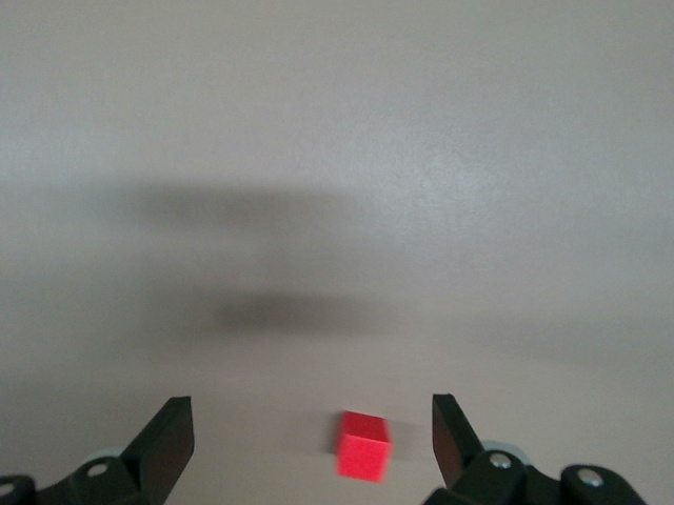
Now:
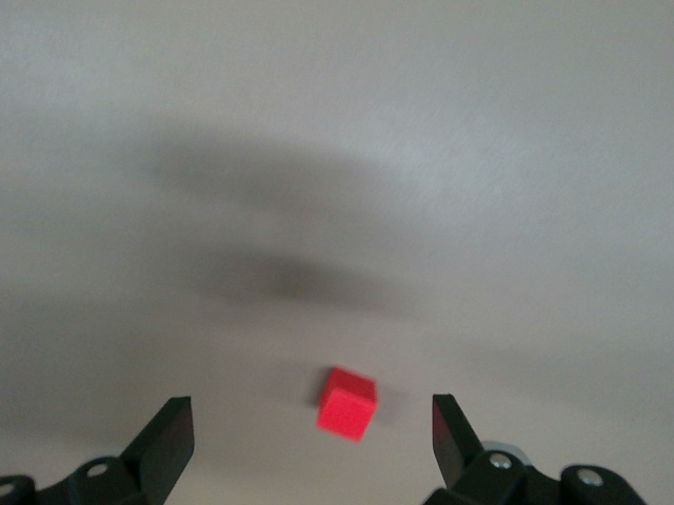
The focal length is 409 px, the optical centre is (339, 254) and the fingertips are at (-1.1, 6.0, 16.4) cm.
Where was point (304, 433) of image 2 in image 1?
[325, 482]
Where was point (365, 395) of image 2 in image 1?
[378, 433]
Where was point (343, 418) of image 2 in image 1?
[360, 460]
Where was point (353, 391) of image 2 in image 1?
[365, 431]
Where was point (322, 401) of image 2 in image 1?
[337, 447]
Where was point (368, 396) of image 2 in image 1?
[380, 433]
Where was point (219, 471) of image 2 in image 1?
out of view
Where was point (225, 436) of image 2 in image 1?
[249, 497]
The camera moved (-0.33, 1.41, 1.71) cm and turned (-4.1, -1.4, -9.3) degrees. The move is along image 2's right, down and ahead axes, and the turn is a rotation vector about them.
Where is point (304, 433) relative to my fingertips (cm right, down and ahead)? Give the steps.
In image 1: (325, 482)
Lens distortion: small
With the camera's turn undone = (325, 482) rotated by (4.1, 1.4, 9.3) degrees = (302, 441)
Disparity in y = 441 - 433 = 8 px, too small to triangulate
Depth ~ 32.8 cm
Right of the camera = (x - centre x) * depth / focal length = (304 - 339) * 32.8 / 409 = -2.8 cm
Down from the camera = (y - centre y) * depth / focal length = (433 - 254) * 32.8 / 409 = 14.4 cm
Offset = (right, down, depth) - fingertips = (-2.8, 14.4, 32.8) - (-1.1, 6.0, 16.4) = (-1.7, 8.4, 16.4) cm
If I closed now, would that point be between the fingertips? no
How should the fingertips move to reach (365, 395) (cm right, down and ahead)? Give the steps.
In image 1: (378, 433)
Lens distortion: small
With the camera's turn undone = (378, 433) rotated by (4.1, 1.4, 9.3) degrees = (360, 404)
Disparity in y = 404 - 395 = 9 px, too small to triangulate
Depth ~ 29.4 cm
Right of the camera = (x - centre x) * depth / focal length = (365 - 339) * 29.4 / 409 = 1.9 cm
Down from the camera = (y - centre y) * depth / focal length = (395 - 254) * 29.4 / 409 = 10.1 cm
Offset = (right, down, depth) - fingertips = (1.9, 10.1, 29.4) - (-1.1, 6.0, 16.4) = (3.0, 4.1, 13.0) cm
If I closed now, would that point be between the fingertips? no
